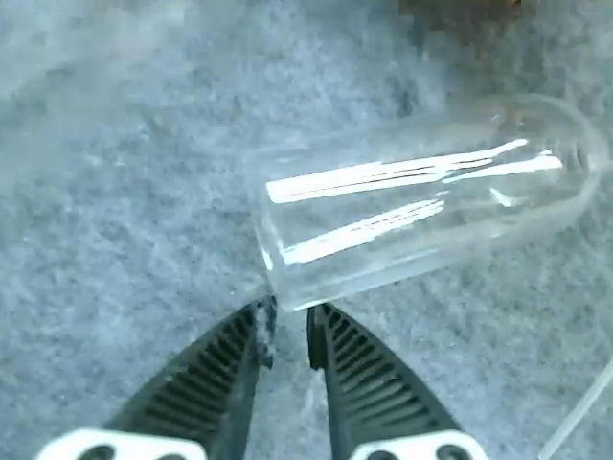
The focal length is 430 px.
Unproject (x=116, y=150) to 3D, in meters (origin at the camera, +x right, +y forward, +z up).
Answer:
(-0.058, 0.124, 0.023)

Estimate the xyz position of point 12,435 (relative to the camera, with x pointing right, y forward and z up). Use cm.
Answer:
(-8.2, 11.5, -5.5)

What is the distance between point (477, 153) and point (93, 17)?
0.120 metres

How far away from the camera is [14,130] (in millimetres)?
119

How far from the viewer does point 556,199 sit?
148 mm

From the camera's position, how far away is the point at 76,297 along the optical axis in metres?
0.120

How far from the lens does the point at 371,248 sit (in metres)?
0.125

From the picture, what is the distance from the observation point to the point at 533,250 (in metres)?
0.148

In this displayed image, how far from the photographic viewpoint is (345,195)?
12.5 cm

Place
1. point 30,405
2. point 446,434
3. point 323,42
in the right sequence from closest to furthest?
point 446,434 < point 30,405 < point 323,42

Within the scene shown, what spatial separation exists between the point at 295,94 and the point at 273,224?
4.2cm

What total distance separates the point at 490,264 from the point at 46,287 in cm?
13.5

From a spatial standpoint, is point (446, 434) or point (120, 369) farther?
point (120, 369)

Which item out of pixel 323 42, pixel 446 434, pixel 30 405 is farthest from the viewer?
pixel 323 42

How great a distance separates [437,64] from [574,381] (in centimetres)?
11.8

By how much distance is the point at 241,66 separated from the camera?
0.435ft

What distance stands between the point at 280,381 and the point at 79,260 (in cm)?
6.7

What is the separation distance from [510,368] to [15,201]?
158 millimetres

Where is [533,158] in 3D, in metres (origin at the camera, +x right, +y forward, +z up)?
(0.068, 0.136, 0.022)

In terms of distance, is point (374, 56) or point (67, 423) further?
point (374, 56)

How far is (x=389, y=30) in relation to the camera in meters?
0.143

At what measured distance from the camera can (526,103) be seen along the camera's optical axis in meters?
0.150

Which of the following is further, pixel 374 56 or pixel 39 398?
pixel 374 56
